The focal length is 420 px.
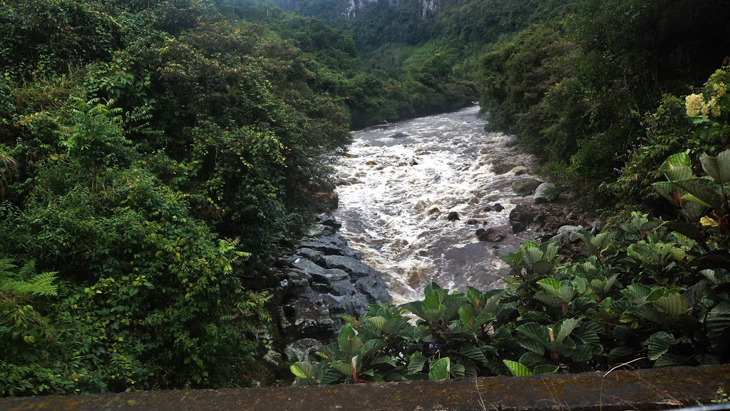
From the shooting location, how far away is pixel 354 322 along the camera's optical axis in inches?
86.2

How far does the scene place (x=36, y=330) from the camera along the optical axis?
110 inches

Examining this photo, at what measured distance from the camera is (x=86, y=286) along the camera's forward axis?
11.8ft

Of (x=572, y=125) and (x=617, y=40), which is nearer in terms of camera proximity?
(x=617, y=40)

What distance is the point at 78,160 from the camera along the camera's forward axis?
4.52 metres

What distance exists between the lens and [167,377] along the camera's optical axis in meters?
3.81

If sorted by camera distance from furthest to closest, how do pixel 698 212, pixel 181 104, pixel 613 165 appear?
1. pixel 613 165
2. pixel 181 104
3. pixel 698 212

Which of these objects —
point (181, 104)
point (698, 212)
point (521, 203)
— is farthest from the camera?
point (521, 203)

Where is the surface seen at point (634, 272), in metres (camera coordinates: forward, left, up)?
(2.42, -1.56, -0.39)

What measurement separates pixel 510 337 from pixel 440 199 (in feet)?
37.9

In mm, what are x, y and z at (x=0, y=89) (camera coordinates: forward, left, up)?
(4969, 4349, 1382)

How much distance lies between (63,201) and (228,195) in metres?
2.34

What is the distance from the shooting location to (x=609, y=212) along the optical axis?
7340mm

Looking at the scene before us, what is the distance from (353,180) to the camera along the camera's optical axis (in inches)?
616

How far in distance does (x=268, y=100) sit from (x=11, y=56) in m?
3.64

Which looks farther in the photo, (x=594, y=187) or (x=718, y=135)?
(x=594, y=187)

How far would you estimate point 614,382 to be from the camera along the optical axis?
1370 mm

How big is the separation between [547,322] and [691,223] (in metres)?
0.76

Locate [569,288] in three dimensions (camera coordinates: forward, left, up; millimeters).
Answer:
(2000, -984, -399)

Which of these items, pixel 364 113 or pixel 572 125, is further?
pixel 364 113

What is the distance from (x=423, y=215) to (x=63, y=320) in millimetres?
10322

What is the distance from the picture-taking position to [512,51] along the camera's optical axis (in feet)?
52.9

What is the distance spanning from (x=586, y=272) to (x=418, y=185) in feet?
41.0
